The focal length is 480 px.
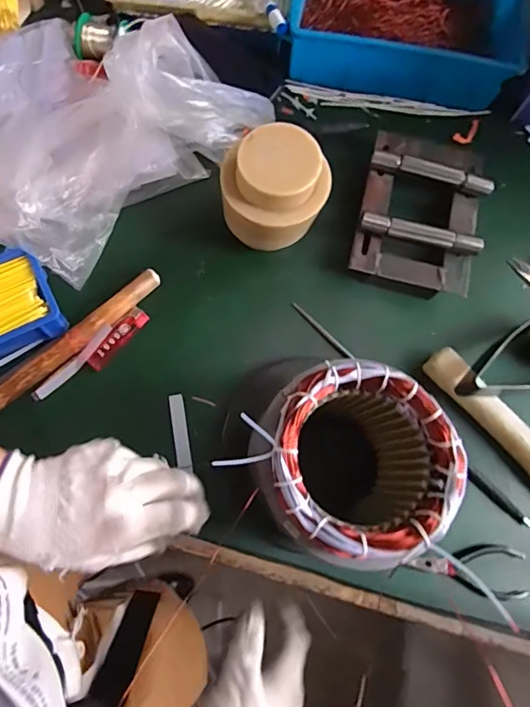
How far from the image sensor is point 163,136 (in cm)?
57.8

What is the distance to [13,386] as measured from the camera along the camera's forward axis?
0.493 metres

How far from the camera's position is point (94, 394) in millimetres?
524

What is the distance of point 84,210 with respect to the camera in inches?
21.32

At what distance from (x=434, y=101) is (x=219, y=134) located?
12.09 inches

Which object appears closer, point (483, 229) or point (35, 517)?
point (35, 517)

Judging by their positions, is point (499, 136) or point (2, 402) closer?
point (2, 402)

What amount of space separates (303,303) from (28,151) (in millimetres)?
359

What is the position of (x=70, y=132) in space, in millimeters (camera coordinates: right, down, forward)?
(-229, -260, 530)

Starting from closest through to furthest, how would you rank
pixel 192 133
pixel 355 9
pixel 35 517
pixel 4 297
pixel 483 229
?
1. pixel 35 517
2. pixel 4 297
3. pixel 192 133
4. pixel 355 9
5. pixel 483 229

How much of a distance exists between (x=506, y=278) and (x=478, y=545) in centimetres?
31.3

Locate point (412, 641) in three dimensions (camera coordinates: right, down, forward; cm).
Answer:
(34.4, 69.4, 126.8)

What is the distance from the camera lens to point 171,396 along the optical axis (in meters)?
0.535

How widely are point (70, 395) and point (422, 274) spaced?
425 mm

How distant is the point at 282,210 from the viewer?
50.5 centimetres

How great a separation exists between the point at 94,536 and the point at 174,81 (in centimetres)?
43.7

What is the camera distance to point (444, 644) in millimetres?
1162

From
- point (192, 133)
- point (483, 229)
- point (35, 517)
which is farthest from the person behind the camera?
point (483, 229)

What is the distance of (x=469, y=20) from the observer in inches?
28.37

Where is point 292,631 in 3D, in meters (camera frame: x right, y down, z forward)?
(0.017, 0.210, 0.385)

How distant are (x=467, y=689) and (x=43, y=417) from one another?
1053 mm

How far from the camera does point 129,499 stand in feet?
0.987

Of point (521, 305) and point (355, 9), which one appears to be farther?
point (355, 9)
